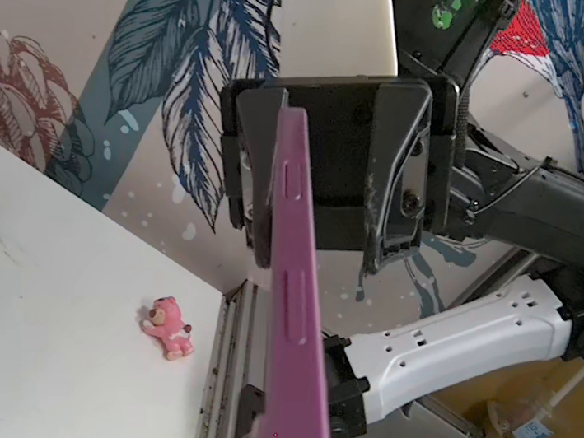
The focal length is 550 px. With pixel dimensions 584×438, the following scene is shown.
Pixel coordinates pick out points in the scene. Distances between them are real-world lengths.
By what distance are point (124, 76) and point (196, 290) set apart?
0.838 feet

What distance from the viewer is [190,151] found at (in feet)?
2.38

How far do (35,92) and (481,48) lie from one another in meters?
0.57

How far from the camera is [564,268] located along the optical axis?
50.6 cm

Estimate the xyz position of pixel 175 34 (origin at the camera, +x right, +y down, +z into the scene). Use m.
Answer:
(-0.135, -0.191, 0.668)

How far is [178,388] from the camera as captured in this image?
21.75 inches

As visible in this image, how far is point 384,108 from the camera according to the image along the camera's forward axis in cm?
21.4

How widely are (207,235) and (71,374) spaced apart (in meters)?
0.33

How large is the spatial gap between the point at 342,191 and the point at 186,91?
491 millimetres

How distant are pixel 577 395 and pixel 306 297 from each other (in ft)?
3.31

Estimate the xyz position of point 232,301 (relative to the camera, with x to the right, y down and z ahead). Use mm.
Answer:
(-85, 113, 779)

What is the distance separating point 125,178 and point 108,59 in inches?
5.50

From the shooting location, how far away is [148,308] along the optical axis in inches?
24.29

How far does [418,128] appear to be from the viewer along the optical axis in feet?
0.71

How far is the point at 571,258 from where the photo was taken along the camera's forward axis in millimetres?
440

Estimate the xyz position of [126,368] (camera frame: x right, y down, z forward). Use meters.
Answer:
(-0.163, 0.138, 0.527)

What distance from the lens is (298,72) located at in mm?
238

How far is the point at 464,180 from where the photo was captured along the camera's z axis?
34.8 cm
